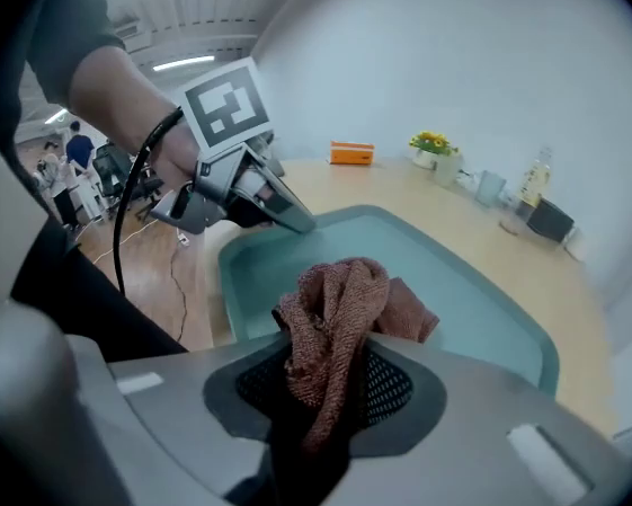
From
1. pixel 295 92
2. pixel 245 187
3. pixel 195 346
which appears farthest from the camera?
pixel 295 92

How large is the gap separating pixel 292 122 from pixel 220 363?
9.006ft

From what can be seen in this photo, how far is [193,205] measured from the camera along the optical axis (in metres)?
0.147

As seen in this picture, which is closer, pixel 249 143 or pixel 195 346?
pixel 249 143

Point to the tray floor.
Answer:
[478, 300]

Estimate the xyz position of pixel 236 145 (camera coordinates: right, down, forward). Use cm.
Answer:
(-6.4, -8.3, 11.3)

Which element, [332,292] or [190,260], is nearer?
[332,292]

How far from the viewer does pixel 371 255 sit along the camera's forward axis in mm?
196

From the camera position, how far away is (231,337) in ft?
0.404

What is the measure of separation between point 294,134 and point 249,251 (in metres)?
2.493

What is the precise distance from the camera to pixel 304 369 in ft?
0.260

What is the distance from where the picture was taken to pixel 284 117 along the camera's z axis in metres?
2.195

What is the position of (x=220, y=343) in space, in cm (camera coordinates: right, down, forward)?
(-7.8, 7.3, 12.0)

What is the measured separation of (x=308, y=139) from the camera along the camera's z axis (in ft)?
5.926

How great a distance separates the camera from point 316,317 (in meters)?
0.095

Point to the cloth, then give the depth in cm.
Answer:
(336, 308), 8.8 cm

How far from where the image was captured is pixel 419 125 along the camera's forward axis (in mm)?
708

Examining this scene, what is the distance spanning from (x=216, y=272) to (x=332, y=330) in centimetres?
14.9

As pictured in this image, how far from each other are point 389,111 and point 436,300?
123.7cm
